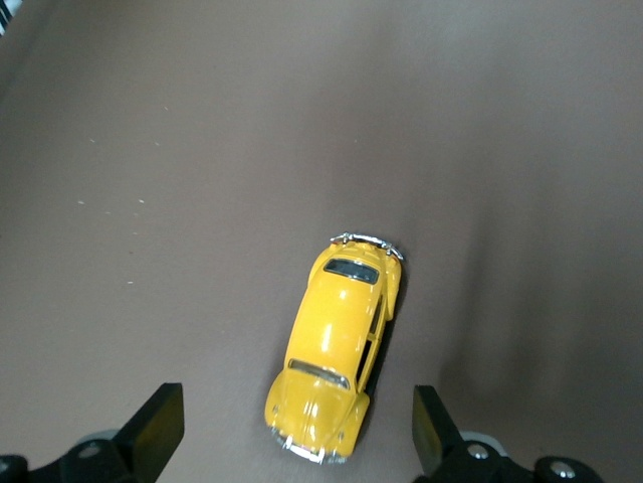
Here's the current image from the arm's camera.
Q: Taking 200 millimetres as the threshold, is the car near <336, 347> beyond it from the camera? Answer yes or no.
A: No
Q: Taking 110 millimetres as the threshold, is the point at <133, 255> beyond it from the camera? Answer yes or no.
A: Yes
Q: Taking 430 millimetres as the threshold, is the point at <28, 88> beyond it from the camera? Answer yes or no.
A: No
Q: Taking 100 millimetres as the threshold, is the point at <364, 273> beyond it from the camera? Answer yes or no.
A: Yes
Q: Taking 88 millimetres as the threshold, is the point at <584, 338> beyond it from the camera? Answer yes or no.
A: Yes
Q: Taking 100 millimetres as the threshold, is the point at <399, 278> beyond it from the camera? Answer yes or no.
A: Yes
